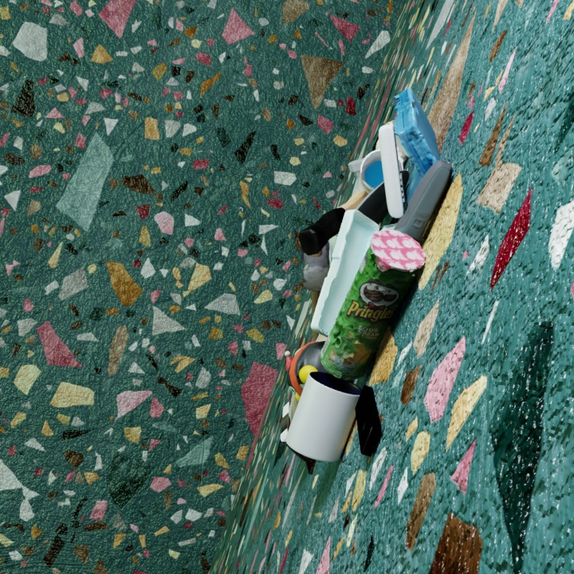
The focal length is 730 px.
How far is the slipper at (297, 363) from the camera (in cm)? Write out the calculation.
Edge pixels: (323, 340), (289, 416)
Real span across the line of sight ≈ 14.6 cm
Apparent span = √((323 − 289)² + (416 − 340)²) = 83 px
Depth = focal length × real span ÷ apparent span = 730 × 14.6 ÷ 83 = 128.4 cm
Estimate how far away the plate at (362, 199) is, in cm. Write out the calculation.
Edge pixels: (340, 207), (408, 174)
Real span across the line of sight ≈ 12.6 cm
Apparent span = √((408 − 340)² + (207 − 174)²) = 76 px
Depth = focal length × real span ÷ apparent span = 730 × 12.6 ÷ 76 = 121.0 cm
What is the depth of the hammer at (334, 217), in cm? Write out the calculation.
Edge pixels: (381, 163), (303, 251)
Real span across the line of sight ≈ 20.8 cm
Apparent span = √((381 − 303)² + (251 − 163)²) = 118 px
Depth = focal length × real span ÷ apparent span = 730 × 20.8 ÷ 118 = 128.7 cm
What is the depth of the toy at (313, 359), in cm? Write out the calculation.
Edge pixels: (288, 375), (325, 341)
Real span across the line of sight ≈ 7.7 cm
Apparent span = √((325 − 288)² + (375 − 341)²) = 50 px
Depth = focal length × real span ÷ apparent span = 730 × 7.7 ÷ 50 = 112.4 cm
